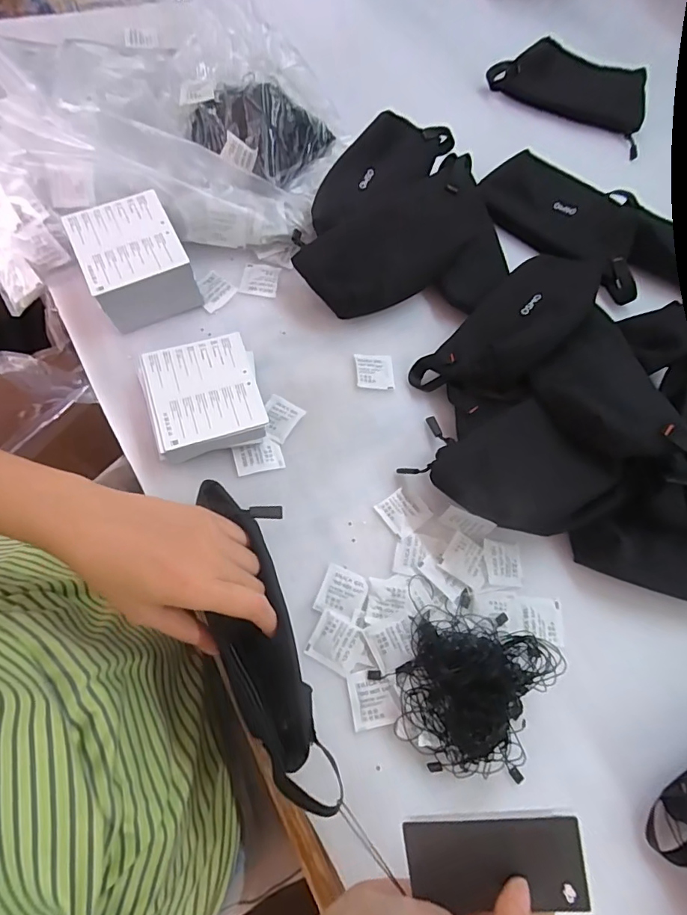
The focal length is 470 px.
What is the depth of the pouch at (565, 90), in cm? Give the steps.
Opposite edges: (485, 75), (637, 151)
Real size ≈ 22.8 cm
Size in the image = √((637 - 485)² + (151 - 75)²) = 170 px
Distance from the camera = focal length · real size / size in the image = 470 · 22.8 / 170 = 63.0 cm
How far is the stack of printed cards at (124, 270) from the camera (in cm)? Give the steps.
Opposite edges: (109, 202), (158, 322)
Real size ≈ 12.7 cm
Size in the image = √((158 - 109)² + (322 - 202)²) = 130 px
Distance from the camera = focal length · real size / size in the image = 470 · 12.7 / 130 = 45.9 cm
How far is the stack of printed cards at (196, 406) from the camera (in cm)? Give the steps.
Opposite edges: (149, 414), (258, 387)
Real size ≈ 10.2 cm
Size in the image = √((258 - 149)² + (414 - 387)²) = 112 px
Distance from the camera = focal length · real size / size in the image = 470 · 10.2 / 112 = 42.8 cm
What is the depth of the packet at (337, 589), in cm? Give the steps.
Opposite edges: (338, 565), (321, 612)
Real size ≈ 4.3 cm
Size in the image = √((338 - 321)² + (612 - 565)²) = 50 px
Distance from the camera = focal length · real size / size in the image = 470 · 4.3 / 50 = 40.4 cm
